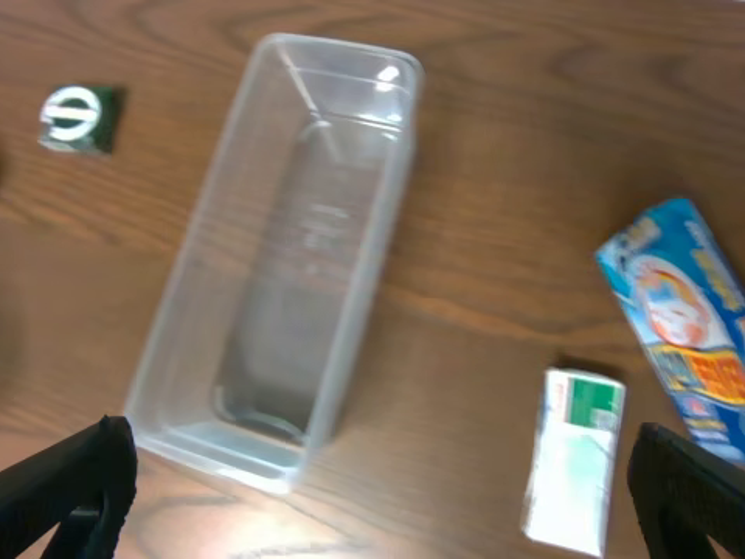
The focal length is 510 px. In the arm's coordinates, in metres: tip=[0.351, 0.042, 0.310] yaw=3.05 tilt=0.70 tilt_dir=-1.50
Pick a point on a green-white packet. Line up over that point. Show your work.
Green-white packet: at (565, 514)
Spot straight below the gripper: (437, 423)
Error right in the picture ≈ 0.089 m
Error up in the picture ≈ -0.061 m
Picture right, in the arm's axes = (cos(yaw), sin(yaw)) = (cos(3.05), sin(3.05)) = (-0.996, 0.091)
Picture up, in the arm's axes = (-sin(yaw), cos(yaw)) = (-0.091, -0.996)
Move = error right × picture right + error up × picture up = 0.089 × (-0.996, 0.091) + (-0.061) × (-0.091, -0.996) = (-0.083, 0.069) m
Goal = tip + move = (0.351, 0.042) + (-0.083, 0.069) = (0.268, 0.111) m
Distance to move = √((-0.083)² + 0.069²) = 0.108 m
Lined up before moving (within 0.02 m)? 0.108 ≥ 0.02, so no
